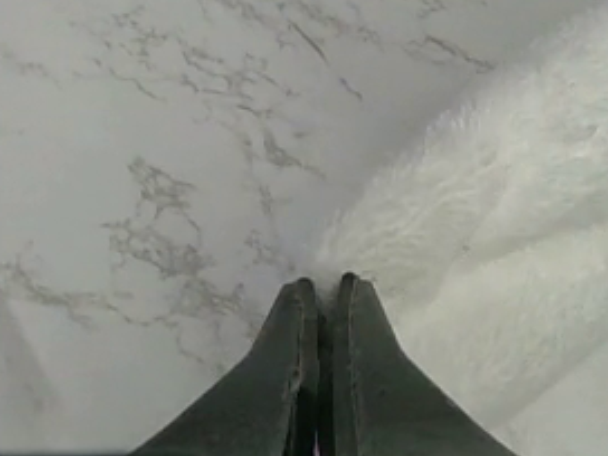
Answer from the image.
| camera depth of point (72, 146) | 23.5 in |
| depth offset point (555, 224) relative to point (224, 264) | -15.9 in |
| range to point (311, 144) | 23.7 in |
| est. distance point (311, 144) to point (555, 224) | 17.5 in |
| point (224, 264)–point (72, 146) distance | 5.3 in |
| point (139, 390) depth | 21.1 in |
